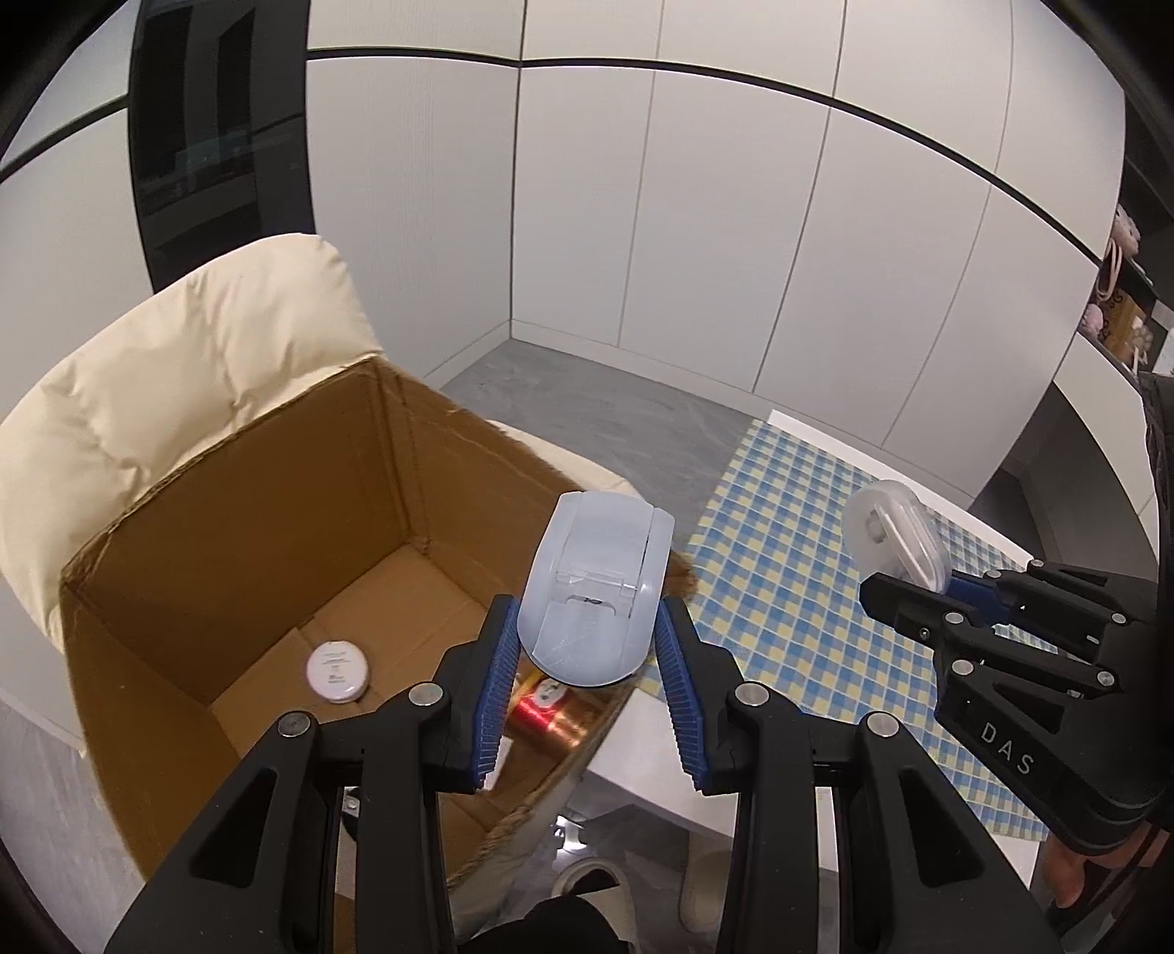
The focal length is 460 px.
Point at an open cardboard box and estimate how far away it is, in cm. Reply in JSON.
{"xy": [243, 529], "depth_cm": 27.2}
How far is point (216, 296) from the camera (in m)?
0.33
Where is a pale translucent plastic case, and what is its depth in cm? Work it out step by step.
Pixel: (594, 587)
Endpoints: (528, 576), (659, 602)
Span in pixels = √((659 - 528)² + (602 - 576)²) = 134 px
Physical span ≈ 3.6 cm
Distance from the camera = focal length · physical span / span in pixels = 460 · 3.6 / 134 = 12.4 cm
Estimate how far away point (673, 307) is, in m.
1.31
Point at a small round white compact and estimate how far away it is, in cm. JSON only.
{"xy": [338, 663], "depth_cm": 33.2}
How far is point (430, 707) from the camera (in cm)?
7.1
